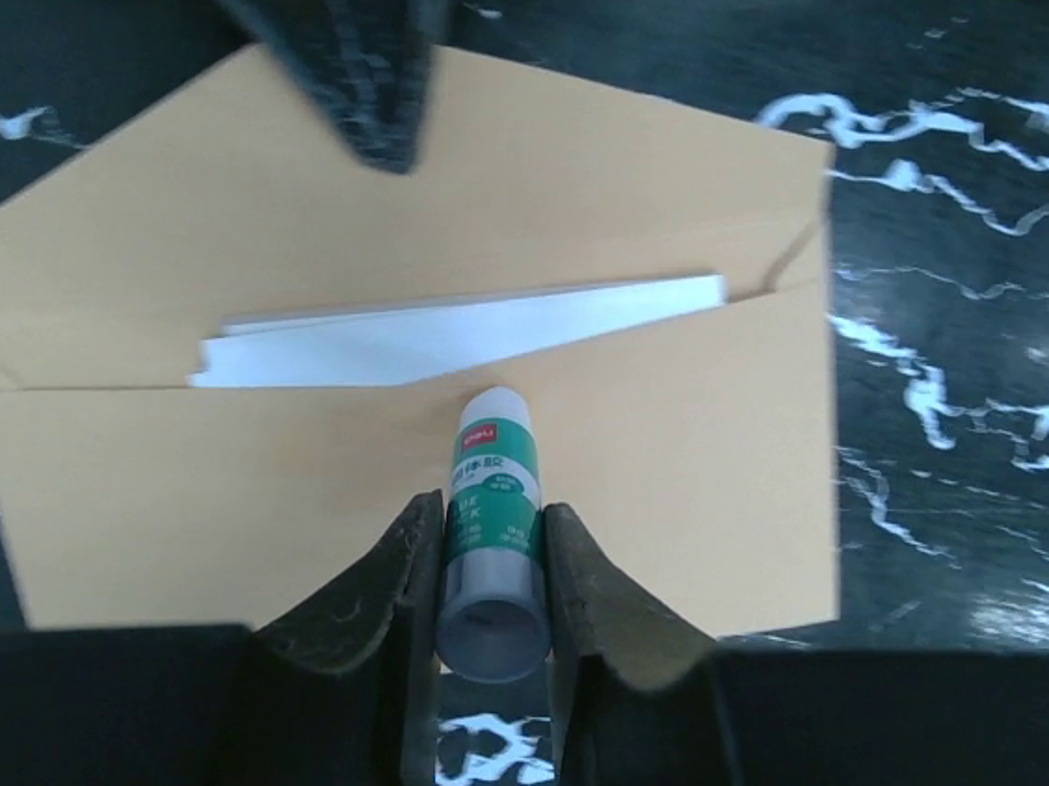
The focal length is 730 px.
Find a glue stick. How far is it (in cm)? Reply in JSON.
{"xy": [490, 502], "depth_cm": 13.5}
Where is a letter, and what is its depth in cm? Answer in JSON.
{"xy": [471, 335], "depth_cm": 18.2}
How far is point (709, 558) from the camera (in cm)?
19.5
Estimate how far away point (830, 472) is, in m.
0.19
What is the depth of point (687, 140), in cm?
17.5
